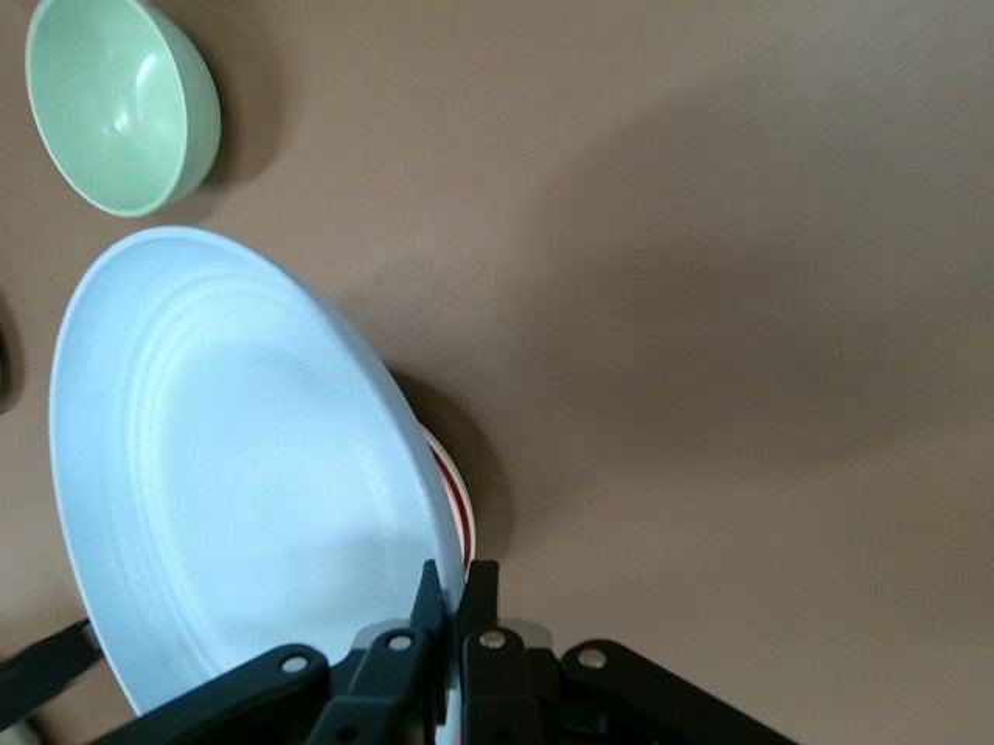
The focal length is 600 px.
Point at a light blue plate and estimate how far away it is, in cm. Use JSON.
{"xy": [233, 481], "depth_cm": 21.3}
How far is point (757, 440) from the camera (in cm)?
33.1
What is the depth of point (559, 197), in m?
0.331
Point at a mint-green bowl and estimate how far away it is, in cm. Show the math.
Position in the image: (120, 101)
Opposite edges: (31, 108), (221, 108)
Size in the image = 221 - 31 = 190 px
True size: about 12.5 cm
Depth = focal length * true size / size in the image = 600 * 12.5 / 190 = 39.5 cm
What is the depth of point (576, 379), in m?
0.359
